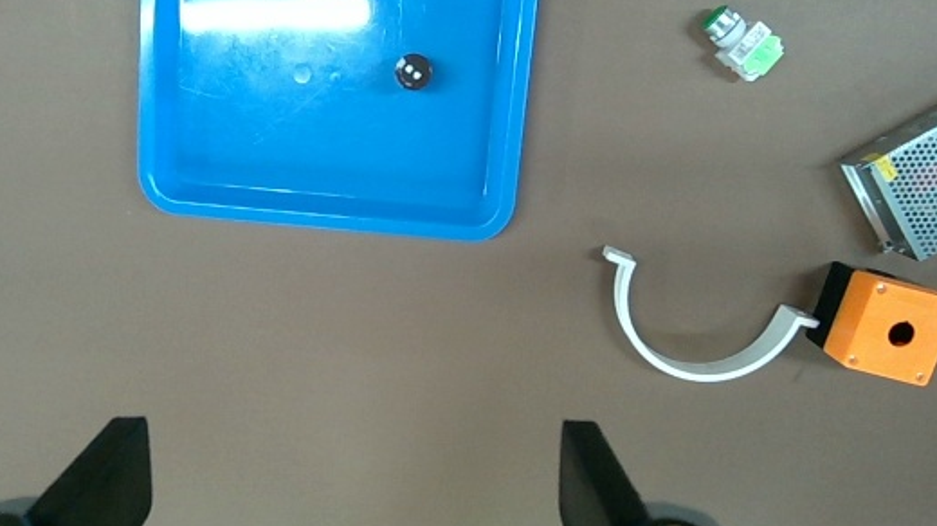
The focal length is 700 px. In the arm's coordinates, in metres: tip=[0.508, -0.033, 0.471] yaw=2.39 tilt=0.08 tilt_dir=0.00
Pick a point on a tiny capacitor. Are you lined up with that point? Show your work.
Tiny capacitor: pixel (411, 72)
Where the gripper would land: (417, 190)
Offset right in the image ≈ -0.001 m
Offset up in the image ≈ 0.104 m
Image right, in the arm's axes = (cos(yaw), sin(yaw)) = (cos(2.39), sin(2.39)) = (-0.731, 0.683)
Image up, in the arm's axes = (-sin(yaw), cos(yaw)) = (-0.683, -0.731)
Move = offset right × image right + offset up × image up = -0.001 × (-0.731, 0.683) + 0.104 × (-0.683, -0.731) = (-0.070, -0.077) m
New position = tip + move = (0.508, -0.033) + (-0.070, -0.077) = (0.438, -0.110) m
Length of the move = √((-0.070)² + (-0.077)²) = 0.104 m
Lined up (within 0.02 m)? 0.104 ≥ 0.02, so no
